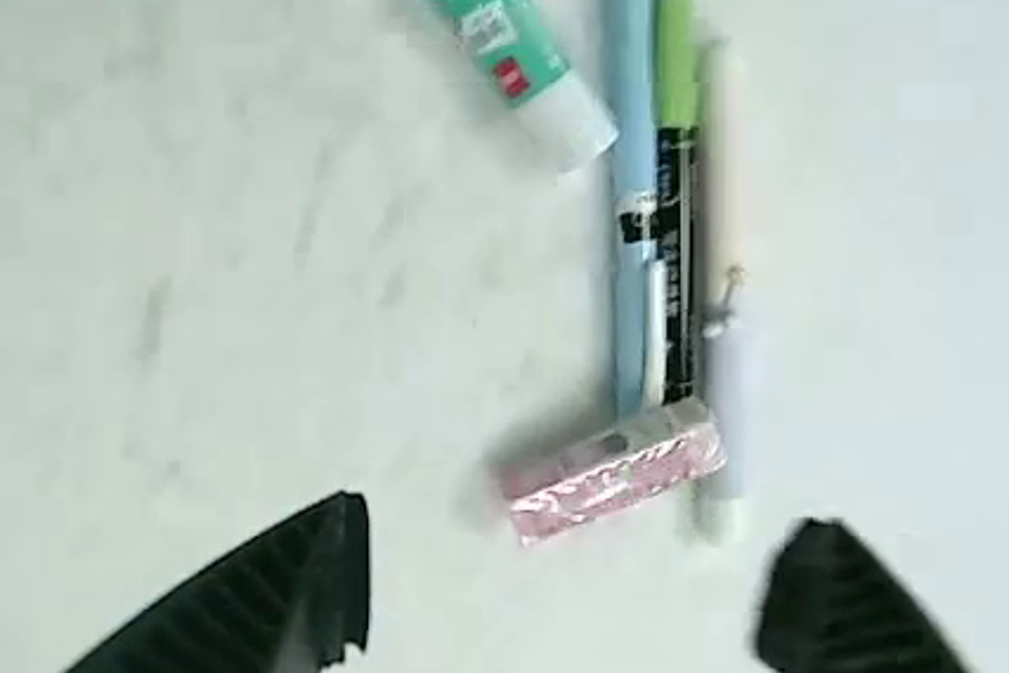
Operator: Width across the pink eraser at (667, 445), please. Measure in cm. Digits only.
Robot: 2.1
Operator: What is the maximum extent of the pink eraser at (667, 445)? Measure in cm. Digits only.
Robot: 6.1
